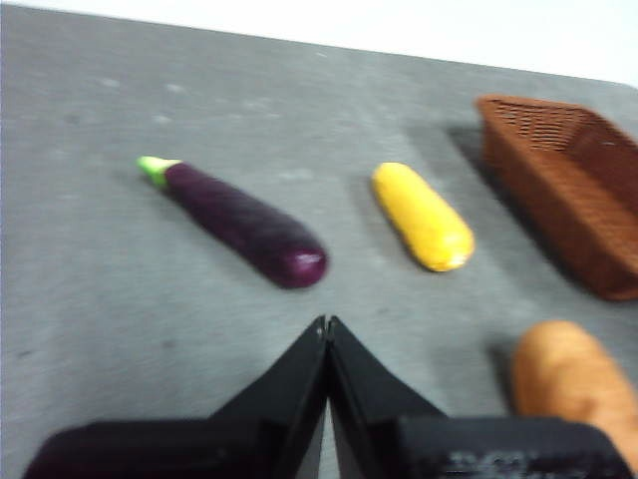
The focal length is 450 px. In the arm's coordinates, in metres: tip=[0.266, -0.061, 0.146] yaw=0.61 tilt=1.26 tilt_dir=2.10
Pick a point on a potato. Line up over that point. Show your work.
Potato: at (574, 384)
Going straight down, the gripper lands: below the picture
Gap right in the picture ≈ 0.157 m
Gap up in the picture ≈ 0.056 m
Picture right, in the arm's axes = (cos(yaw), sin(yaw)) = (cos(0.61), sin(0.61)) = (0.820, 0.573)
Picture up, in the arm's axes = (-sin(yaw), cos(yaw)) = (-0.573, 0.820)
Move = gap right × picture right + gap up × picture up = 0.157 × (0.820, 0.573) + 0.056 × (-0.573, 0.820) = (0.097, 0.136) m
New position = tip + move = (0.266, -0.061) + (0.097, 0.136) = (0.363, 0.075) m
Length of the move = √(0.097² + 0.136²) = 0.167 m
Lined up before moving (within 0.02 m)? 0.167 ≥ 0.02, so no
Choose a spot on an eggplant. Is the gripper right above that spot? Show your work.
Eggplant: at (244, 224)
Going straight down, the gripper lands: below the picture
Gap right in the picture ≈ -0.035 m
Gap up in the picture ≈ 0.170 m
Picture right, in the arm's axes = (cos(yaw), sin(yaw)) = (cos(0.61), sin(0.61)) = (0.820, 0.573)
Picture up, in the arm's axes = (-sin(yaw), cos(yaw)) = (-0.573, 0.820)
Move = gap right × picture right + gap up × picture up = -0.035 × (0.820, 0.573) + 0.170 × (-0.573, 0.820) = (-0.126, 0.119) m
New position = tip + move = (0.266, -0.061) + (-0.126, 0.119) = (0.140, 0.058) m
Length of the move = √((-0.126)² + 0.119²) = 0.173 m
Lined up (within 0.02 m)? 0.173 ≥ 0.02, so no
